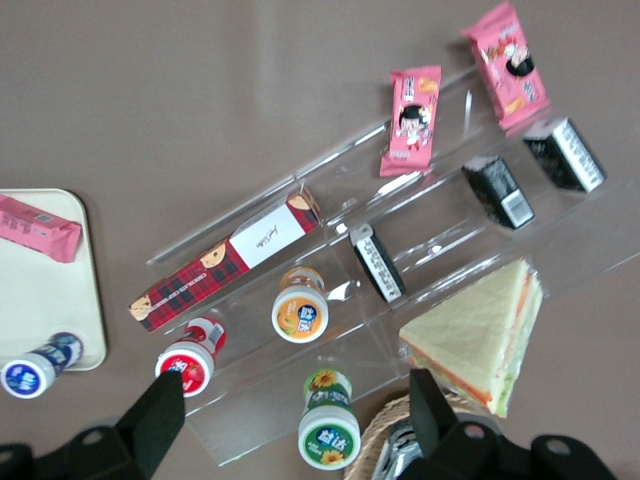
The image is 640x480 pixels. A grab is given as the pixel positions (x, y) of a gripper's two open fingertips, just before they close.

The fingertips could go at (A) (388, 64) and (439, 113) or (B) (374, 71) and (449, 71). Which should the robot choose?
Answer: A

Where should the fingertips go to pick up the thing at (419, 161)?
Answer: [[379, 122], [436, 126]]

